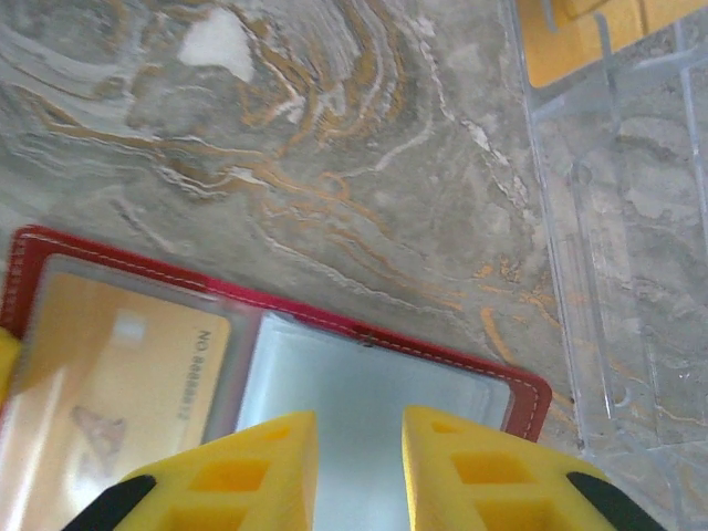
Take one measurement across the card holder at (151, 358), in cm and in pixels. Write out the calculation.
True span ≈ 14.9 cm
Edges: (14, 378), (542, 380)
Span in pixels = √((542 − 14)² + (380 − 378)²) = 528 px
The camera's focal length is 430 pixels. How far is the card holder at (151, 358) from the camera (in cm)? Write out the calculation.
Depth = focal length × true span / span in pixels = 430 × 14.9 / 528 = 12.1 cm
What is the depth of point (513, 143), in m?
0.119
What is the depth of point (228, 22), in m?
0.120
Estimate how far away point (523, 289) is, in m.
0.121
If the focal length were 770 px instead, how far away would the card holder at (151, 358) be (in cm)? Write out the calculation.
Depth = focal length × true span / span in pixels = 770 × 14.9 / 528 = 21.7 cm
